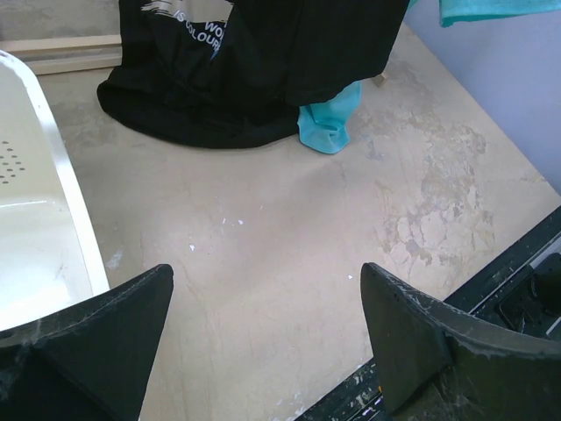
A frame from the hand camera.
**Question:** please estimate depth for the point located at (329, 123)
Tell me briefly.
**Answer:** Approximately 55.4 cm.

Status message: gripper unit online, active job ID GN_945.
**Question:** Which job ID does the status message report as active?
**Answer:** GN_945

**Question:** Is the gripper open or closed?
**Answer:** It is open.

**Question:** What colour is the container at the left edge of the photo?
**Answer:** The container is white.

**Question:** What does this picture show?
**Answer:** A wrist or gripper camera looks down on a worn, pale surface with a black garment, some teal fabric and part of a white container, with two dark gripper fingers at the bottom.

